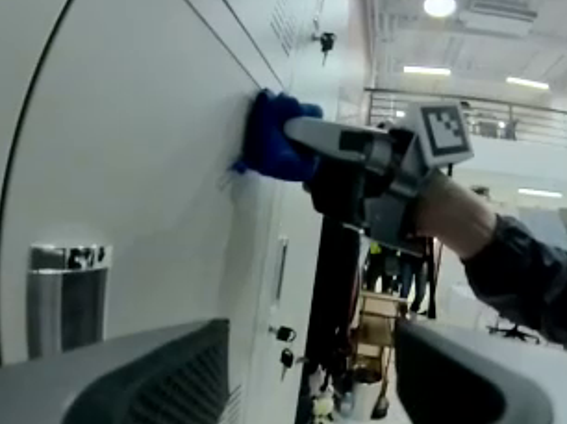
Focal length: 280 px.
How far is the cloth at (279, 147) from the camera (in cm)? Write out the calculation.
Real size ≈ 7.6 cm
Edges: (272, 176), (292, 97)
Size in pixels = √((292 − 272)² + (176 − 97)²) = 81 px
Distance from the camera = focal length × real size / size in pixels = 280 × 7.6 / 81 = 26.3 cm
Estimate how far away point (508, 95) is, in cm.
436.2
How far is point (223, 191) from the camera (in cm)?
22.3
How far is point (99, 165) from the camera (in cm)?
11.3
